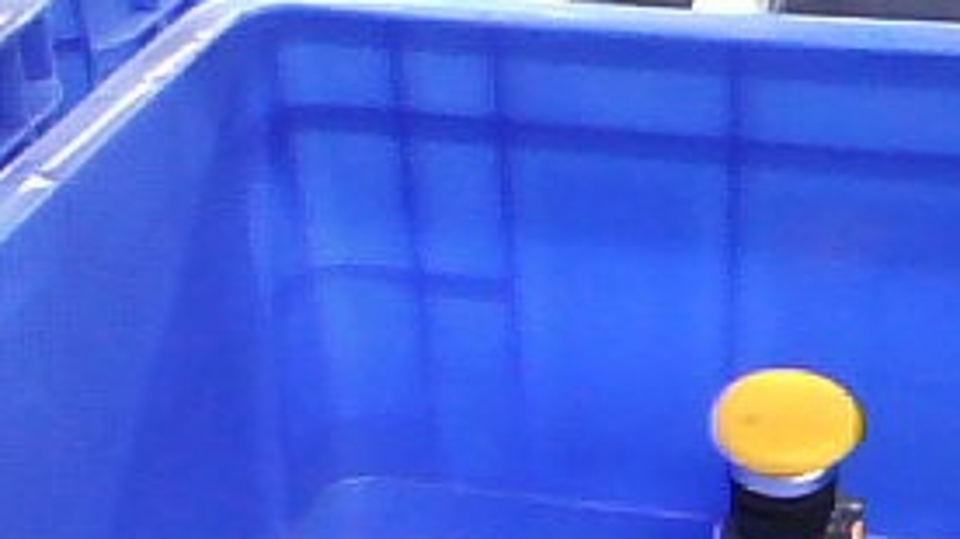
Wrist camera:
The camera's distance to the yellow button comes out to 420 mm.
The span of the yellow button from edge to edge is 36 mm.
